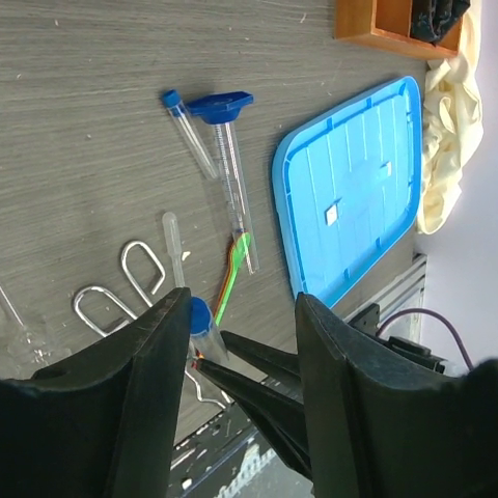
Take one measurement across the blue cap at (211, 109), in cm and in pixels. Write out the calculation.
Real size ≈ 4.4 cm
Edges: (190, 112), (246, 105)
Size in the image = √((246 - 190)² + (112 - 105)²) = 56 px
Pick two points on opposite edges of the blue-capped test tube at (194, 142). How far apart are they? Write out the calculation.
Real size ≈ 8.3 cm
Edges: (167, 91), (213, 179)
Size in the image = √((213 - 167)² + (179 - 91)²) = 99 px
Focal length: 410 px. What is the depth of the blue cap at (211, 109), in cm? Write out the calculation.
Depth = focal length · real size / size in the image = 410 · 4.4 / 56 = 32.2 cm
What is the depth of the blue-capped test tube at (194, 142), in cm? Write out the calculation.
Depth = focal length · real size / size in the image = 410 · 8.3 / 99 = 34.4 cm
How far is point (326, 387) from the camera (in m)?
0.088
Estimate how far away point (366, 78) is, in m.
0.528
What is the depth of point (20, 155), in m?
0.254
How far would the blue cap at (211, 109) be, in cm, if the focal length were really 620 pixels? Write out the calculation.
Depth = focal length · real size / size in the image = 620 · 4.4 / 56 = 48.7 cm
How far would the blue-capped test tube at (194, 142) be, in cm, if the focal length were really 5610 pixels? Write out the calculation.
Depth = focal length · real size / size in the image = 5610 · 8.3 / 99 = 470.3 cm
